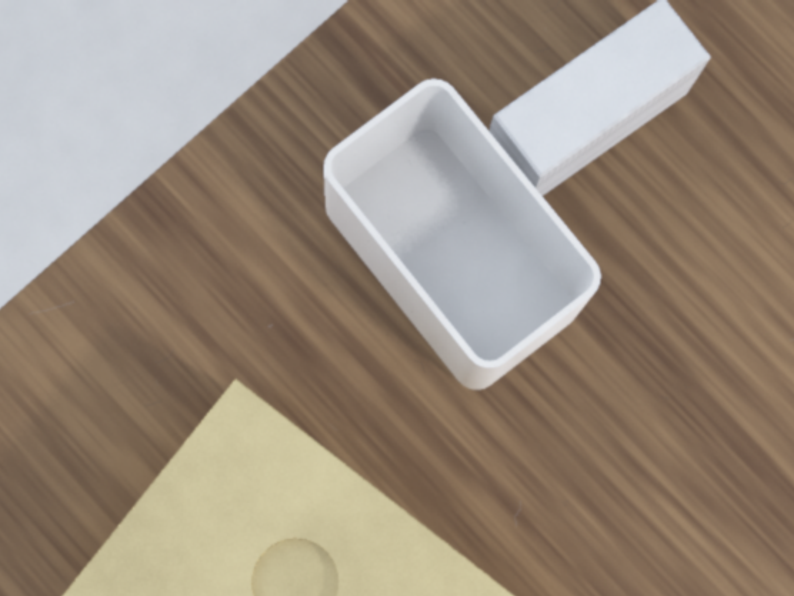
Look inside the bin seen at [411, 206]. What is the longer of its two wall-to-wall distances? ~10.2 cm
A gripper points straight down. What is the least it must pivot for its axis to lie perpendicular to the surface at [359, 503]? ~0 degrees
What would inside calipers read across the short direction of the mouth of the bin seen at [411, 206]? ~5.6 cm
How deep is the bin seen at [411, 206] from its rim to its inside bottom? ~5.8 cm
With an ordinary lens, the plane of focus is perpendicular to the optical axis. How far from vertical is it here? ~79 degrees
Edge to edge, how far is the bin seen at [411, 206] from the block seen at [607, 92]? ~0.8 cm
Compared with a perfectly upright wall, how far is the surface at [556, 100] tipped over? ~90 degrees
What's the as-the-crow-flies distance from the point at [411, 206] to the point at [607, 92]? ~9.6 cm
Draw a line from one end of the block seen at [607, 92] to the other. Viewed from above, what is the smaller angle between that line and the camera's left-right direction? ~36 degrees
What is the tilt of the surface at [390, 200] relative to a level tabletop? ~0 degrees
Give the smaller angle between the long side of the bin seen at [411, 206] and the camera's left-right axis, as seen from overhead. ~52 degrees
